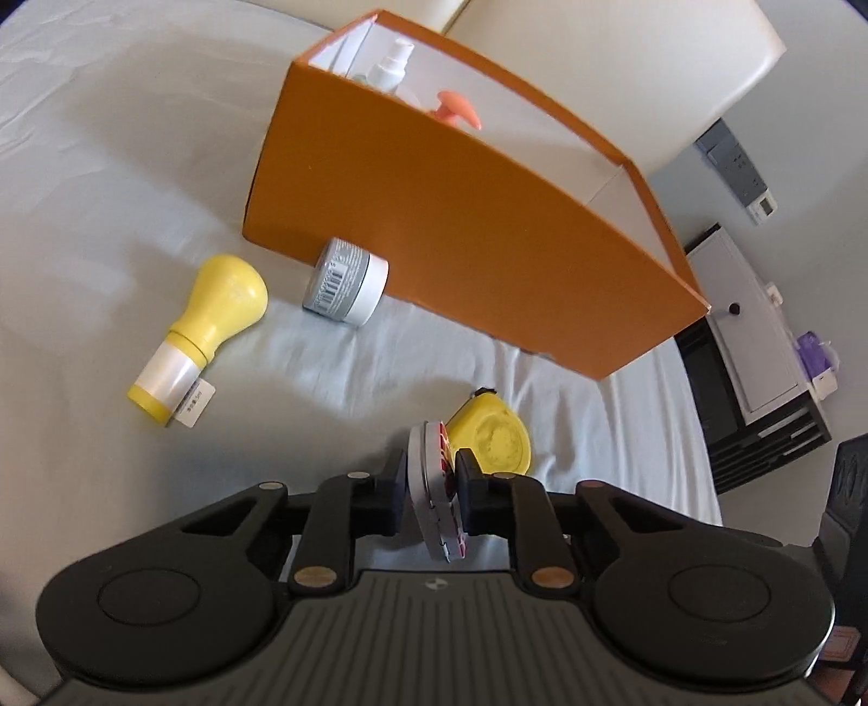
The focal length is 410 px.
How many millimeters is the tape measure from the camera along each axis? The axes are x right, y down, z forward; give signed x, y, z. (29, 39, 212)
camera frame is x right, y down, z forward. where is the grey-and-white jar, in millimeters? (-45, -40, 199)
